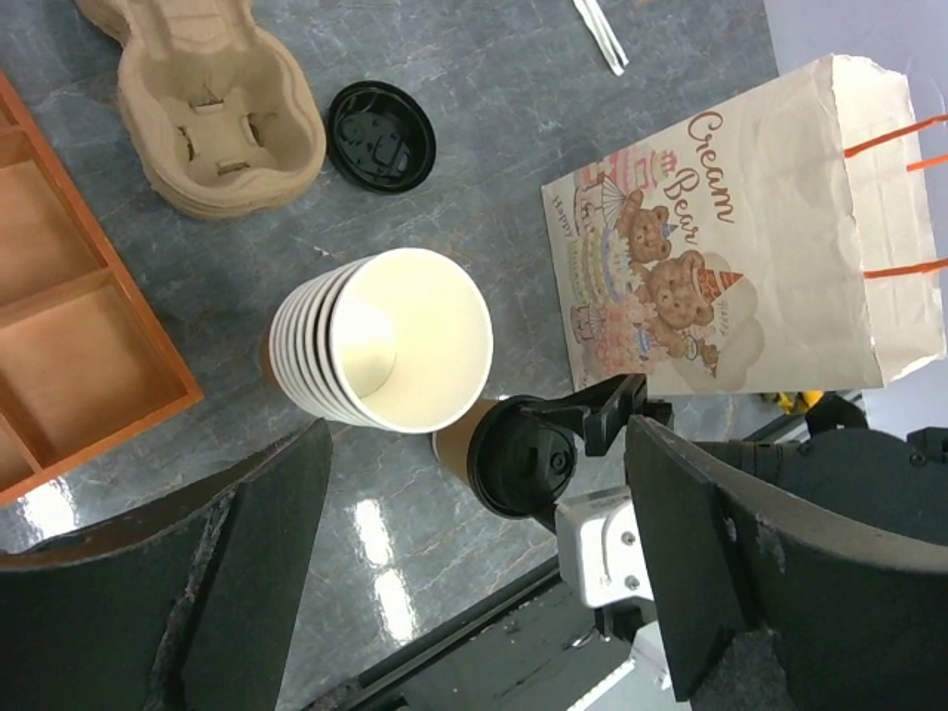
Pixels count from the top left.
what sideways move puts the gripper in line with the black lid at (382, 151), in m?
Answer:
Left by 0.078 m.
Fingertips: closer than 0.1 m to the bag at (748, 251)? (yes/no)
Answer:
No.
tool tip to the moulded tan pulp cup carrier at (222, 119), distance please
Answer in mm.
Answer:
334 mm.
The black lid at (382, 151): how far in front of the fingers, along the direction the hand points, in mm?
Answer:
346 mm.
